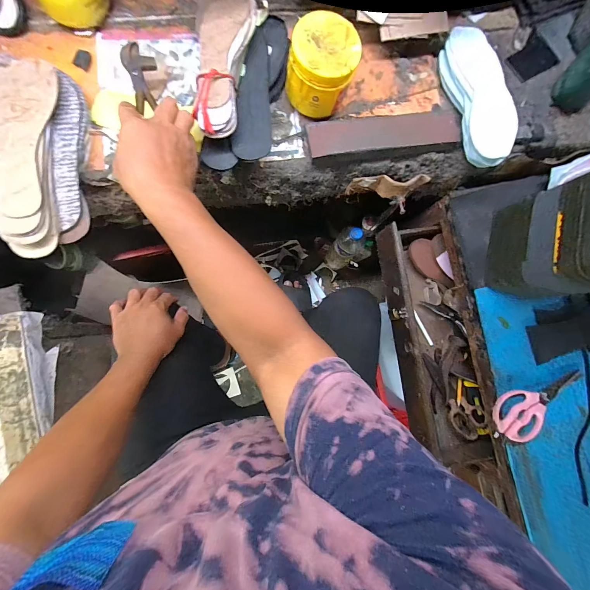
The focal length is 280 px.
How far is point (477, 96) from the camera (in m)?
0.44
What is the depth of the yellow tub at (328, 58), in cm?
41.9
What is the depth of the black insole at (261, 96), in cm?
43.3
